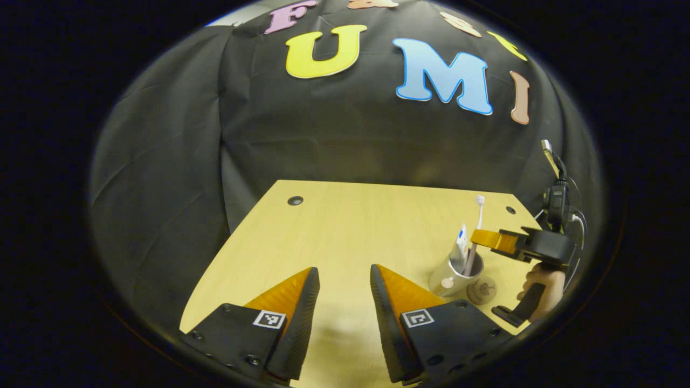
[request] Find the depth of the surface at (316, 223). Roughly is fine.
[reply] 519 millimeters.
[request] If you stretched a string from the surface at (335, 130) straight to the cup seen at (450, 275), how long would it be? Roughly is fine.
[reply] 652 millimeters.
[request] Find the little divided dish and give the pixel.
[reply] I can't see the little divided dish here.
